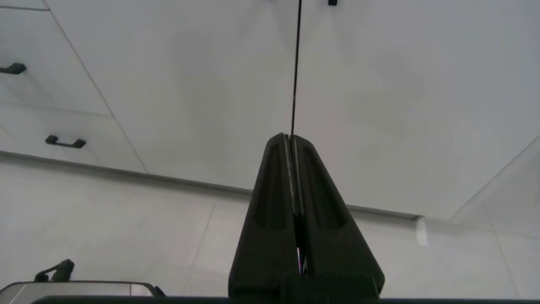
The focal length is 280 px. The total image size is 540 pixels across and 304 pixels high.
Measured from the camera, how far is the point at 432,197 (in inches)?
23.23

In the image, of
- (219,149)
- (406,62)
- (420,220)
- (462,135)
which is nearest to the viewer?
(406,62)

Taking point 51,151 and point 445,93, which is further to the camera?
point 51,151

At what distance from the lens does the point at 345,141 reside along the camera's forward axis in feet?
1.719

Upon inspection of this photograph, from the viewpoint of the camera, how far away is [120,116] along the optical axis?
1.947 feet

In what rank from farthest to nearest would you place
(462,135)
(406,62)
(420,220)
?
1. (420,220)
2. (462,135)
3. (406,62)

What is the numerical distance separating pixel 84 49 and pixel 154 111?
0.156 metres

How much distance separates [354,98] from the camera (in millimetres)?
448

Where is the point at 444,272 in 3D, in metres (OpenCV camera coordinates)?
(0.427, 0.293, 0.665)

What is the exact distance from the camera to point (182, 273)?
67.6cm

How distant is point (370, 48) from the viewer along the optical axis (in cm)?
38.3

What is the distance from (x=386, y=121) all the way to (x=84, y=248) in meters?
0.794

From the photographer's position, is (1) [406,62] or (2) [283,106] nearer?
(1) [406,62]

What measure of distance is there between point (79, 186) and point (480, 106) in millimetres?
1022

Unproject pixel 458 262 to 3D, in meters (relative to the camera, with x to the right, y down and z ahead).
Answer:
(0.472, 0.275, 0.680)

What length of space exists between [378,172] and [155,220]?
1.954ft

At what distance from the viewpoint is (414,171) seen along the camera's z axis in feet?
1.786

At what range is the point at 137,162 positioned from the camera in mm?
720

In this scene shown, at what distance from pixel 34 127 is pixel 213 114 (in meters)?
0.508

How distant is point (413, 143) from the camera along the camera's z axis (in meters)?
0.493

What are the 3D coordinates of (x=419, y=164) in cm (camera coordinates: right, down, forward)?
(28.9, 2.5, 52.6)

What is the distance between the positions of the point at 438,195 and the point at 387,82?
0.315 metres
